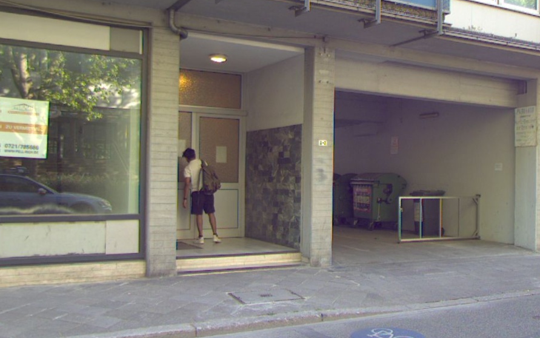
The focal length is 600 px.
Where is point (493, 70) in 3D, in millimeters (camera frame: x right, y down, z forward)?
(4398, -1860, 11462)

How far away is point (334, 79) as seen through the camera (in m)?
10.2

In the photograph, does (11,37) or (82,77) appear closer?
(11,37)

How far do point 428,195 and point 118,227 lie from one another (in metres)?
8.25

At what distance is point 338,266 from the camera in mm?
9174

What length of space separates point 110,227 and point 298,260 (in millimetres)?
2945

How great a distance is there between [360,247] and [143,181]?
4369 mm

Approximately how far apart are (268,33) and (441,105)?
6729mm

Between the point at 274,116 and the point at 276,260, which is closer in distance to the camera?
the point at 276,260

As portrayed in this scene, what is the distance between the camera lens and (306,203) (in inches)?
374

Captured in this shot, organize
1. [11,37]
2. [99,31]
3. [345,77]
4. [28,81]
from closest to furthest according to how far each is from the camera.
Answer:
[11,37] < [99,31] < [345,77] < [28,81]

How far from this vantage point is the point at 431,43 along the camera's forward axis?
396 inches

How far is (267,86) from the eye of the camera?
35.3 ft

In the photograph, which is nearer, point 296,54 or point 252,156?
point 296,54

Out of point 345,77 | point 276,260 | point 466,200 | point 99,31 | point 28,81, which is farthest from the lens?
point 466,200

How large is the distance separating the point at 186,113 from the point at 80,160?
2910 millimetres

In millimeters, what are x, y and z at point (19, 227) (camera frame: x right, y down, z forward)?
(-3113, 702, 7685)

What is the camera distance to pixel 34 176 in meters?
20.8

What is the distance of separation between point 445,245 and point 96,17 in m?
7.40

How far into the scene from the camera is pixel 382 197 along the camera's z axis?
49.7ft

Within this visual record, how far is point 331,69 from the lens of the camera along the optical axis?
10.2 m

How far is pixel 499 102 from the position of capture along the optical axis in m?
12.3

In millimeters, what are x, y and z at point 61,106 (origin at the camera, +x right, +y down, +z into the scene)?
(-5286, -1530, 15651)
